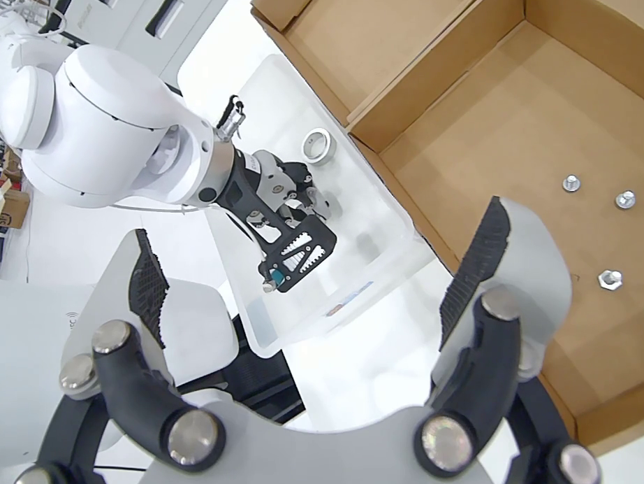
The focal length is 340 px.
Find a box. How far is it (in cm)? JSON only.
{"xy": [16, 203], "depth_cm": 359.0}
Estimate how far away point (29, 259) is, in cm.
332.5
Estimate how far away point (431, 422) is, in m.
0.06
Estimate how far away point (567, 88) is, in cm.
29.4
